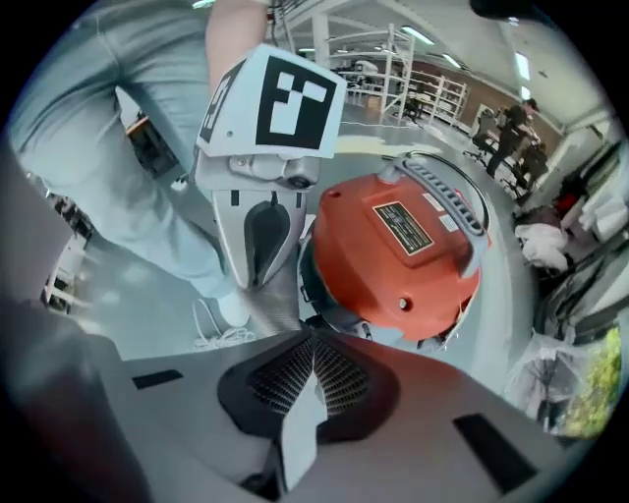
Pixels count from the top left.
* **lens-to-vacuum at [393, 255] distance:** 12.3 centimeters
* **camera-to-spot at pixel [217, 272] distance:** 44.2 centimeters
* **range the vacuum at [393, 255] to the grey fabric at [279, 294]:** 12.5 centimeters
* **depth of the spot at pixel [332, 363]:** 8.4 centimeters
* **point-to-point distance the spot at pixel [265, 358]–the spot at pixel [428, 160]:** 125.0 centimeters
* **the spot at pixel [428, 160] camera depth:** 73.8 centimeters
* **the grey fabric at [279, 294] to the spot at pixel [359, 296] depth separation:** 3.1 centimeters
